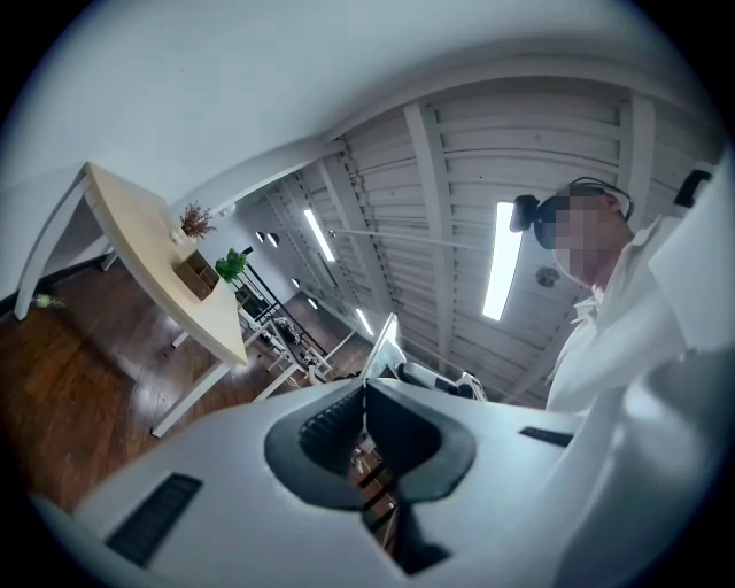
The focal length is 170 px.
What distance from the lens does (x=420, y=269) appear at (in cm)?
278.2

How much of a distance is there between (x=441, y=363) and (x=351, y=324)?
104.41 inches

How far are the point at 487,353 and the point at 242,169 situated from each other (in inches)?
178.07

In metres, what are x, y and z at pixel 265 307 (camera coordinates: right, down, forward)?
(-2.450, 0.345, 3.847)

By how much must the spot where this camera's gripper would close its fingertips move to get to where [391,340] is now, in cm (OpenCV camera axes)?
(3.1, 2.3, 16.2)

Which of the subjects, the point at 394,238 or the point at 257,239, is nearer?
the point at 394,238

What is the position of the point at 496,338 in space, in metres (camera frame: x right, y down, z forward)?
(2.118, 0.741, 2.407)

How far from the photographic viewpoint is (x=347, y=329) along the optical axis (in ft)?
16.705

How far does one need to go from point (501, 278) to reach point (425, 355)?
11.340ft

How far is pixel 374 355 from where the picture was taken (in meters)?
0.232

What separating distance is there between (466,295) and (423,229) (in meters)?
1.180

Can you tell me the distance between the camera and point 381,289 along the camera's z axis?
378.5 centimetres

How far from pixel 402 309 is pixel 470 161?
10.706 ft

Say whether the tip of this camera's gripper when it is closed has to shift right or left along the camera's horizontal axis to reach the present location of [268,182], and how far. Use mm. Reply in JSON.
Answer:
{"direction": "left", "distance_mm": 1275}

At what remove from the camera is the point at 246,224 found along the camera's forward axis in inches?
176.87

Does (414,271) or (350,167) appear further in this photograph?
(414,271)

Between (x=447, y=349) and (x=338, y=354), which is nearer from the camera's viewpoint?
(x=447, y=349)

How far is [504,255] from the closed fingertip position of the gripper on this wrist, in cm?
147.1

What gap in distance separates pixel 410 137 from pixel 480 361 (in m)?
3.922

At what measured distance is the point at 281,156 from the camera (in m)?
1.570

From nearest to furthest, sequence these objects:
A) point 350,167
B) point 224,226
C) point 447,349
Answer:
point 350,167
point 447,349
point 224,226

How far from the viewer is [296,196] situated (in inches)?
143.56

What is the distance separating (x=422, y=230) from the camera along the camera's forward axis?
2.251 m

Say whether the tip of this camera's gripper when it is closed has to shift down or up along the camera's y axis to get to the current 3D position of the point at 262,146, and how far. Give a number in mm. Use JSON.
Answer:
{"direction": "up", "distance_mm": 1420}

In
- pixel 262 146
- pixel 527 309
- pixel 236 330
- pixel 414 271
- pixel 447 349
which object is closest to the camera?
pixel 236 330

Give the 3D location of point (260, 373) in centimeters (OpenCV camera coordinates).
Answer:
(-171.1, 129.6, 237.4)

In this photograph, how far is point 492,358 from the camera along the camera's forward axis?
2.756 metres
